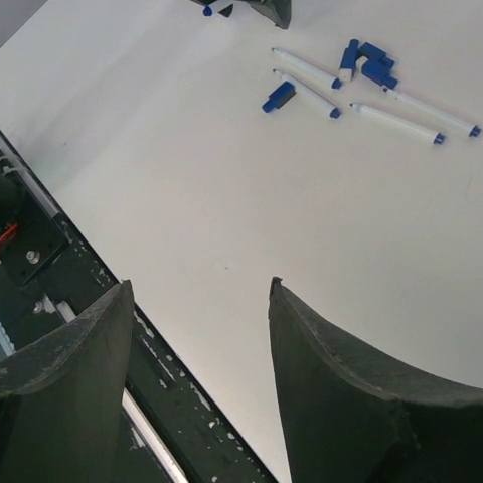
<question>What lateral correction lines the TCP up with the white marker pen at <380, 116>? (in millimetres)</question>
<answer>right: 155 millimetres</answer>
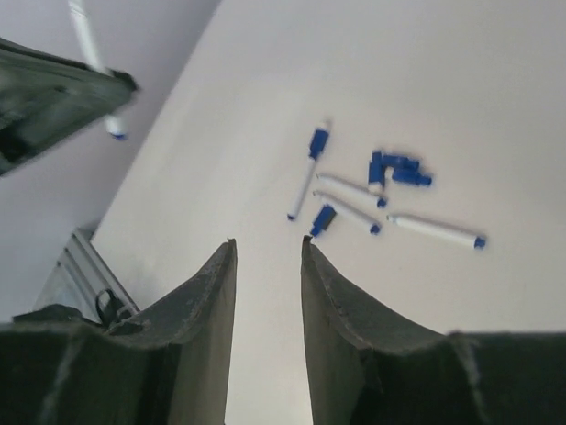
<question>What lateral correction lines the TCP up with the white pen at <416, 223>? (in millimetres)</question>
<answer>right: 127 millimetres</answer>
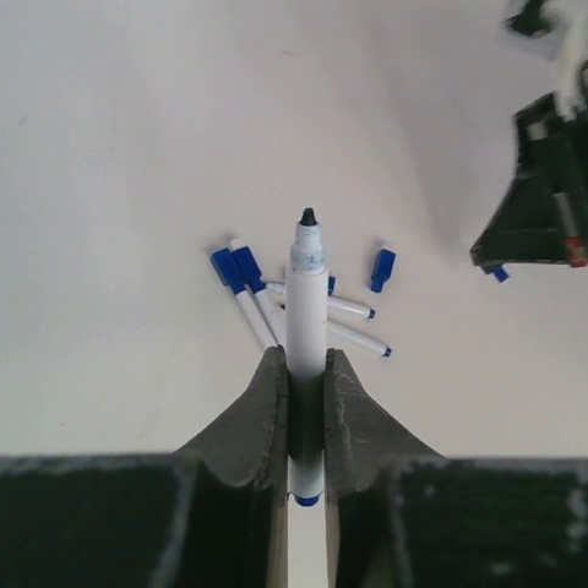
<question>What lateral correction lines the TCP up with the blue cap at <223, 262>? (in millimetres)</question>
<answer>left: 61 millimetres</answer>
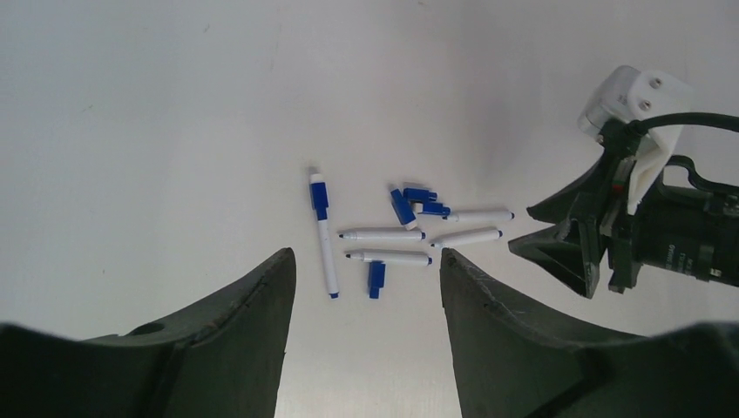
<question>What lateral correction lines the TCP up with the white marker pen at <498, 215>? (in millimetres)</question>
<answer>right: 141 millimetres</answer>
